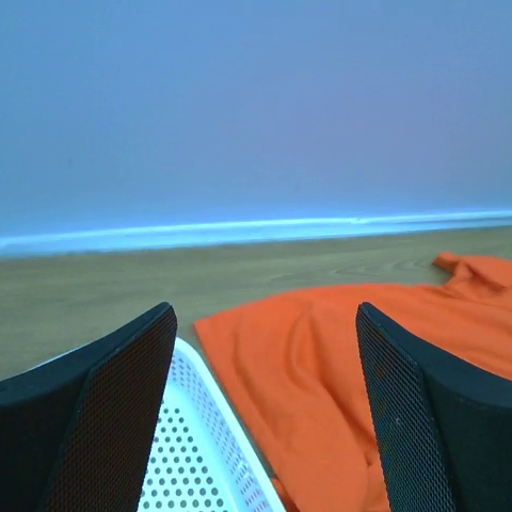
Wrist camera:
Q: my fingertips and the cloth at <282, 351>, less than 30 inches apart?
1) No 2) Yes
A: 2
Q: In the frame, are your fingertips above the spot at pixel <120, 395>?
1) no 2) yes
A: 2
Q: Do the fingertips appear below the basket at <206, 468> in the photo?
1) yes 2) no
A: 2
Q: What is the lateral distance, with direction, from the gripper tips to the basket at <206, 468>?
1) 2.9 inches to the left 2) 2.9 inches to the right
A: 1
